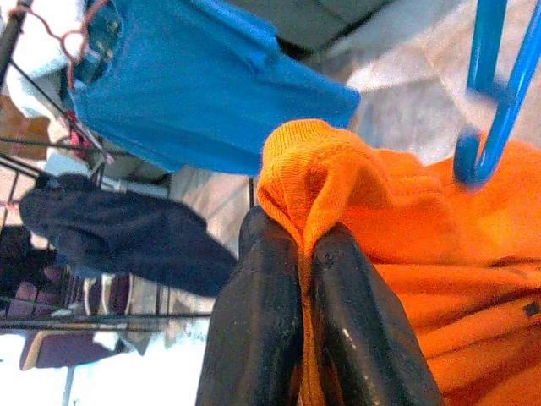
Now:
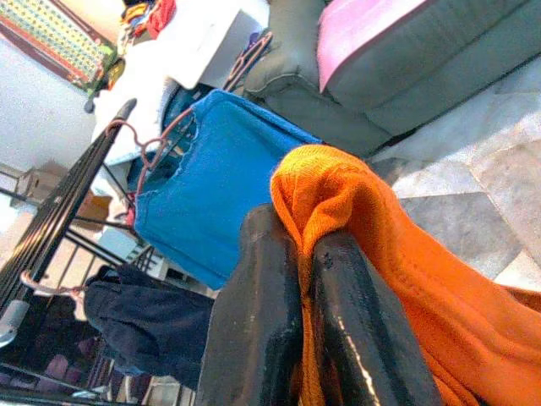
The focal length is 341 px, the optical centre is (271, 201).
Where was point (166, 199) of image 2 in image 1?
[101, 105]
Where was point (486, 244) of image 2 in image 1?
[437, 129]
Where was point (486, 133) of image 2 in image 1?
[442, 12]
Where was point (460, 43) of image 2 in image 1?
out of view
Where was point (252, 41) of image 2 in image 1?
out of view
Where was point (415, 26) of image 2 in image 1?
out of view
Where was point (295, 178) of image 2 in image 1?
moved
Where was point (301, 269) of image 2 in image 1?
on the gripper
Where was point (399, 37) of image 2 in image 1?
out of view
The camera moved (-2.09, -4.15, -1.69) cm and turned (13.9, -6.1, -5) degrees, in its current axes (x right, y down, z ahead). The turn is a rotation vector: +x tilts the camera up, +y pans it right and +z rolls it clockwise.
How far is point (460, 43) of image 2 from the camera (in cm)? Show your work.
Match in image 1: out of view, so can't triangulate
Depth by eye ≈ 83.2 cm
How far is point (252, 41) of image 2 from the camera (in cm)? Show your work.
Match in image 1: out of view, so can't triangulate
Depth by eye ≈ 114.2 cm
